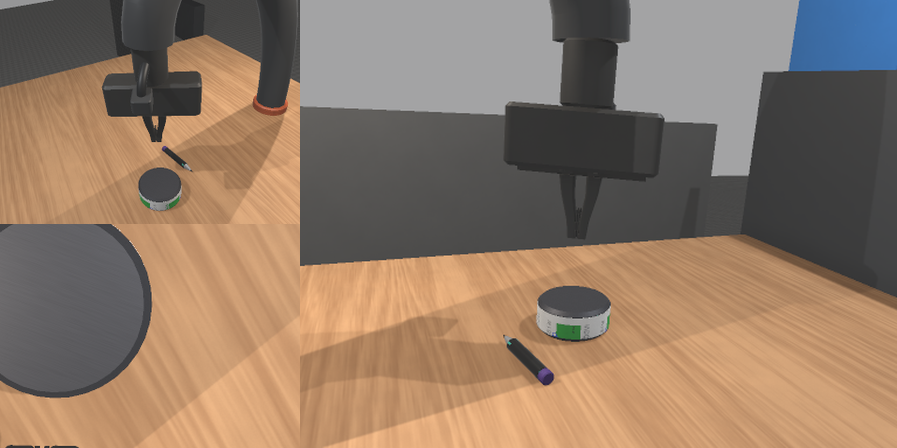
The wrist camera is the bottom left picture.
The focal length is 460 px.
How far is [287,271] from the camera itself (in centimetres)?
24.0

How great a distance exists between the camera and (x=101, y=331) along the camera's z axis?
0.199 m

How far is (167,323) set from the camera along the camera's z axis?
9.36 inches

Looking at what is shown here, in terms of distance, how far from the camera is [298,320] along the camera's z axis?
0.246 m
